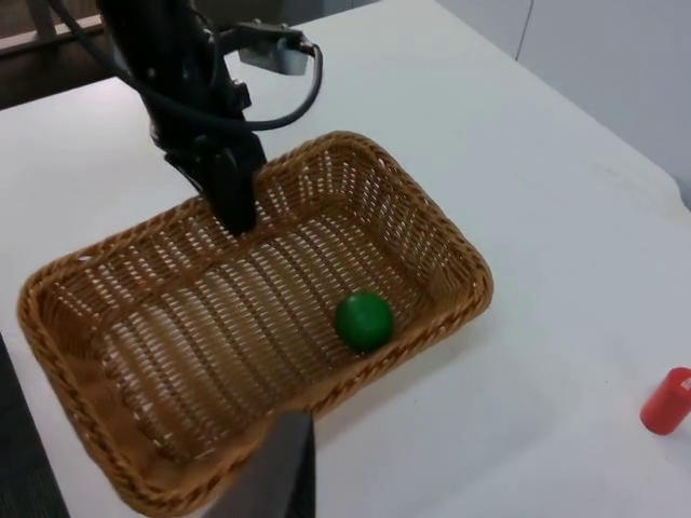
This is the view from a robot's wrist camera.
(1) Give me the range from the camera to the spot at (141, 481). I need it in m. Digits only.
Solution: 0.40
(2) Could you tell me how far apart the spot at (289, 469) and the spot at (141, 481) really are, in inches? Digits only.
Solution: 13
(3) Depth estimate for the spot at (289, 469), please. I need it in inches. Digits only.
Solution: 4
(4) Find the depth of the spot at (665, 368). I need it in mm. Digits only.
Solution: 590
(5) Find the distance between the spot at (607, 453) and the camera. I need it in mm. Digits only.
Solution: 532
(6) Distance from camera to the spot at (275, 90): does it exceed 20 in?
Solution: Yes
